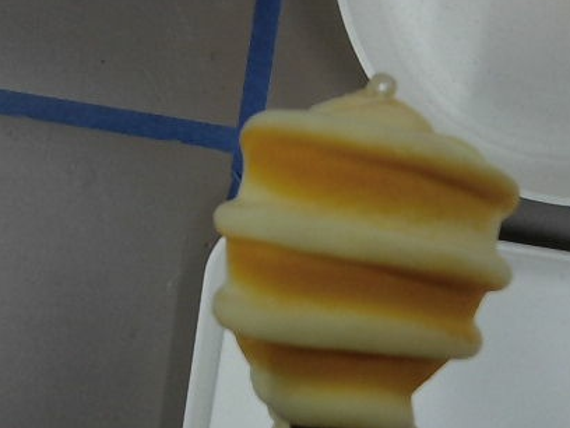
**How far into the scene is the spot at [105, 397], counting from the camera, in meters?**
roughly 0.295 meters

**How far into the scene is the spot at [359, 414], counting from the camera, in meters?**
roughly 0.125 meters

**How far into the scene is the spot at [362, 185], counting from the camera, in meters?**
roughly 0.122 meters

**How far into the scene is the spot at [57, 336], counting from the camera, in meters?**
roughly 0.288 meters

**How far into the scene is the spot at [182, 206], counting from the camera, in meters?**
roughly 0.271 meters

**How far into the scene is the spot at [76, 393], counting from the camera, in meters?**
roughly 0.295 meters

